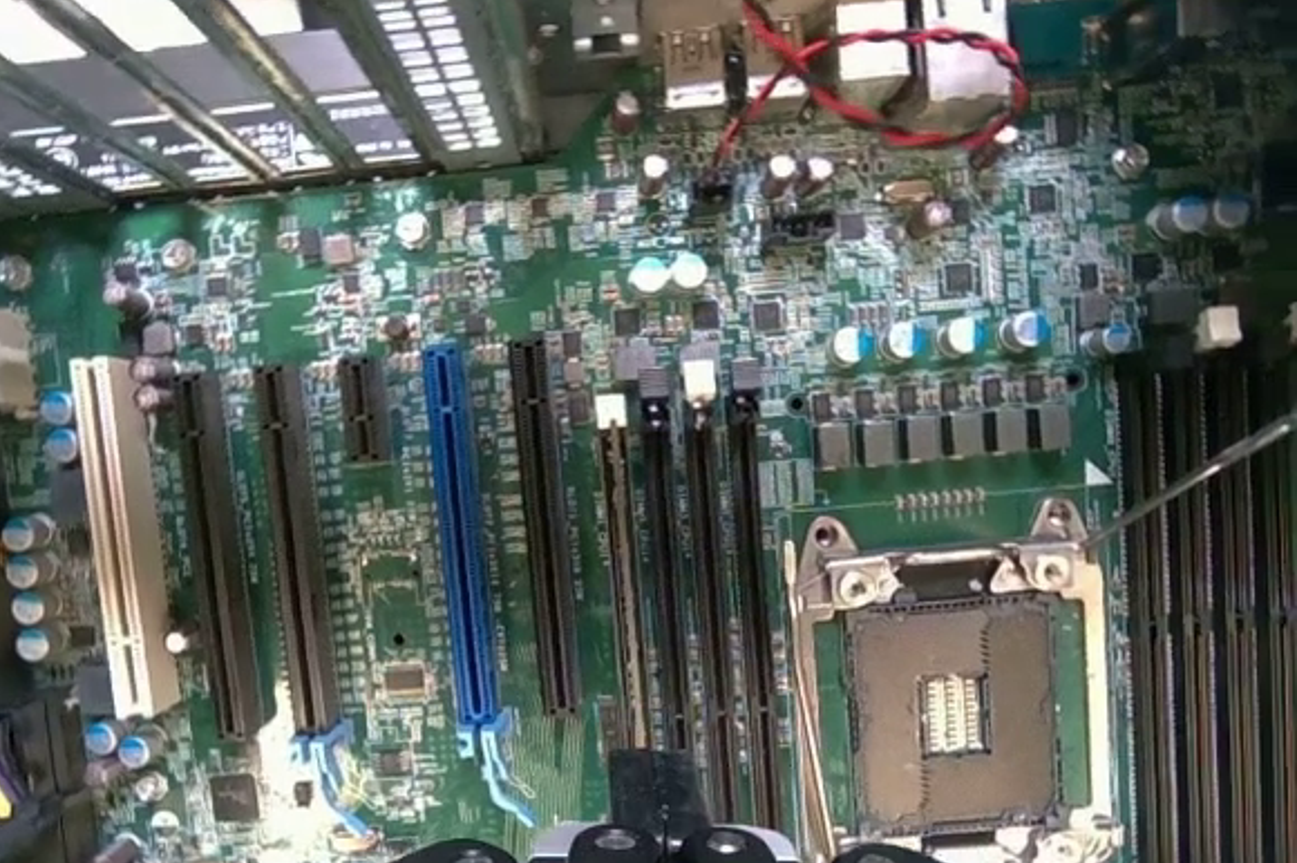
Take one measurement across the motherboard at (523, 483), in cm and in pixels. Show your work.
True size ≈ 27.2 cm
Endpoints: (12, 499), (1120, 466)
Size in pixels = √((1120 − 12)² + (499 − 466)²) = 1108 px
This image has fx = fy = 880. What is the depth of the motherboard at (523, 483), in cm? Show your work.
Distance = focal length × true size / size in pixels = 880 × 27.2 / 1108 = 21.6 cm
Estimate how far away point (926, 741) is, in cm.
21.5
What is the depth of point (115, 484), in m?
0.203
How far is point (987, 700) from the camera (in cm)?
21.3
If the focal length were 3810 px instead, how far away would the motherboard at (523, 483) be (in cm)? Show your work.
Distance = focal length × true size / size in pixels = 3810 × 27.2 / 1108 = 93.5 cm
